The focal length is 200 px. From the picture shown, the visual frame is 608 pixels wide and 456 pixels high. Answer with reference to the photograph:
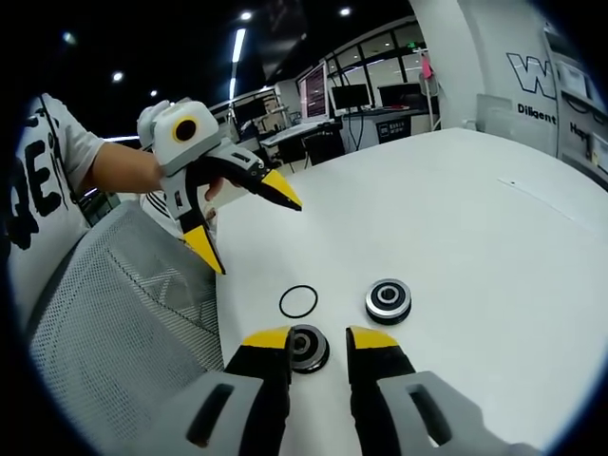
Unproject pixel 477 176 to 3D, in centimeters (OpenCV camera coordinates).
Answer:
(35.9, -12.5, 31.7)

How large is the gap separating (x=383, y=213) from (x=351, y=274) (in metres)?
0.129

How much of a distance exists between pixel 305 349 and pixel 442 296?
0.445 feet

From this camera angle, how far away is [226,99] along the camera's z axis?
395.9 cm

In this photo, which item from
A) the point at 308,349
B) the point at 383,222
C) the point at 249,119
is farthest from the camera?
the point at 249,119

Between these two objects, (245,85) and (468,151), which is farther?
(245,85)

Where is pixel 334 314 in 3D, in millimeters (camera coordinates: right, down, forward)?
(21, 79, 183)

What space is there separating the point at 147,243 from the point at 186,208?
12.9 cm

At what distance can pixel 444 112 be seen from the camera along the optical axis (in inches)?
64.96

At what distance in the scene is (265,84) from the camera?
153.48 inches

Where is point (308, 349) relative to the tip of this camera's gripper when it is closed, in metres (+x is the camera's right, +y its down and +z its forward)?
(-0.007, 0.030, 0.016)

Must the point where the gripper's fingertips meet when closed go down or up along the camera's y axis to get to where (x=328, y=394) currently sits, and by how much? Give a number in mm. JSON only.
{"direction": "down", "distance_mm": 64}

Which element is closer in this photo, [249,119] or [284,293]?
[284,293]

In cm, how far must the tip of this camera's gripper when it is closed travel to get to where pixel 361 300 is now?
7.6

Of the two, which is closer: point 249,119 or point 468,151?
point 468,151

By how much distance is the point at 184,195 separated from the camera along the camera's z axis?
6.57 inches

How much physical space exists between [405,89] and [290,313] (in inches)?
129.66

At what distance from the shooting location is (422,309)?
0.157 meters

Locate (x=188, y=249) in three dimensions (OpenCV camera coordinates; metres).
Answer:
(-0.204, 0.026, 0.285)

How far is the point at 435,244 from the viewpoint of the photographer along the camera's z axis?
215 millimetres

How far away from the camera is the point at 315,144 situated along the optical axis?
2.410 m

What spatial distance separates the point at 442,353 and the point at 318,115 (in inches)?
31.76

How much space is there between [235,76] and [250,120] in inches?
64.03

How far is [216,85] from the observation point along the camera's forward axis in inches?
129.27

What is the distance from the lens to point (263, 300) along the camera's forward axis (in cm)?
22.1

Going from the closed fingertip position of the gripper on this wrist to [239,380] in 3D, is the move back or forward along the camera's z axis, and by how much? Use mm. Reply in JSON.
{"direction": "back", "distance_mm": 72}

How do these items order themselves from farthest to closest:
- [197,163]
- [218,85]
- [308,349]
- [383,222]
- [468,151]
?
[218,85], [468,151], [383,222], [197,163], [308,349]
